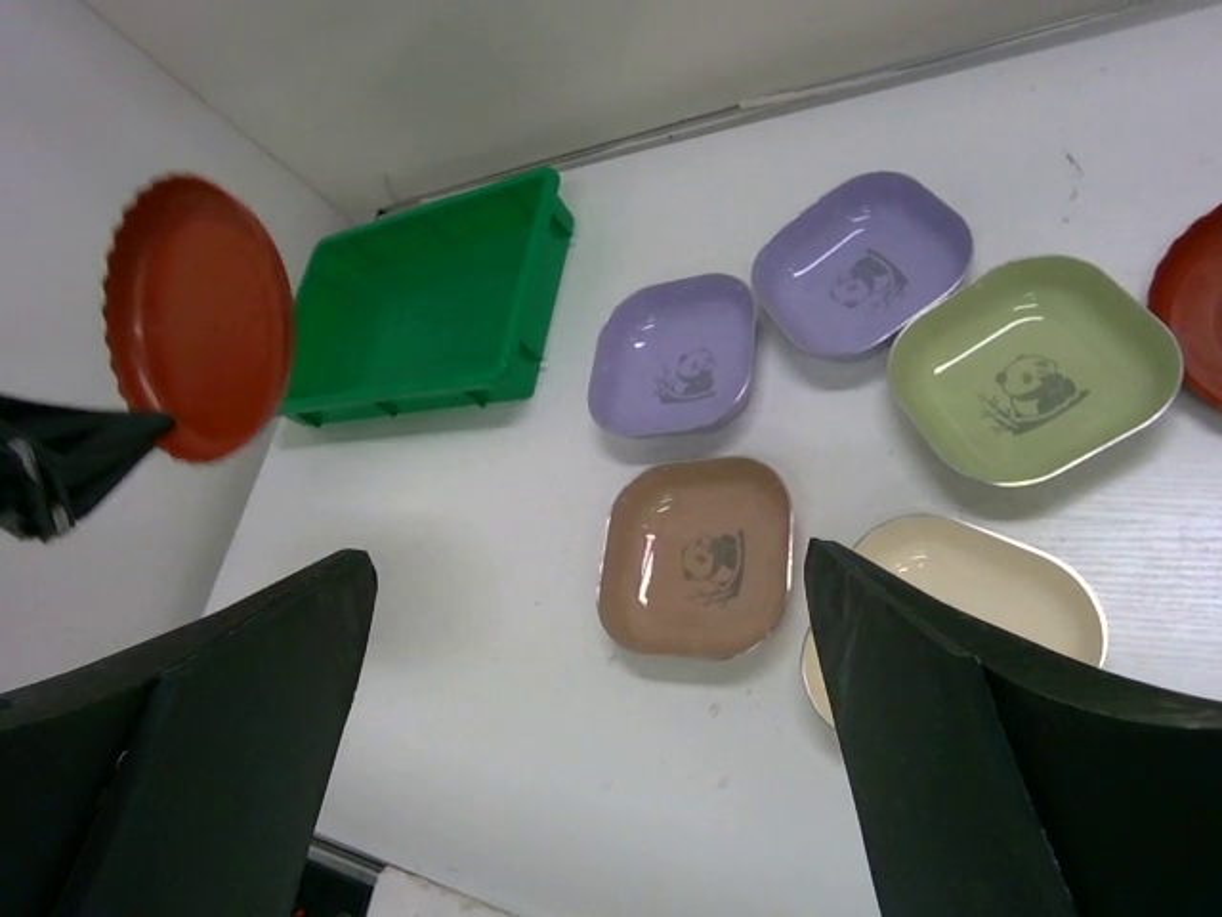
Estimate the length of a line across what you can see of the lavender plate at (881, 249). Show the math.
Physical size ≈ 14.4 cm
Opposite edges: (777, 324), (944, 203)
Size in pixels = sqrt((944 - 777)^2 + (324 - 203)^2) = 206 px
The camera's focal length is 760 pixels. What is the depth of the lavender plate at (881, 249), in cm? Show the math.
Distance from the camera = focal length * physical size / size in pixels = 760 * 14.4 / 206 = 53.1 cm
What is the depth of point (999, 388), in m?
0.492
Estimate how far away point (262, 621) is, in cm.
10.4
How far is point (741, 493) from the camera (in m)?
0.552
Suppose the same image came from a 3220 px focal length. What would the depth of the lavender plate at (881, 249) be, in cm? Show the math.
Distance from the camera = focal length * physical size / size in pixels = 3220 * 14.4 / 206 = 225.1 cm
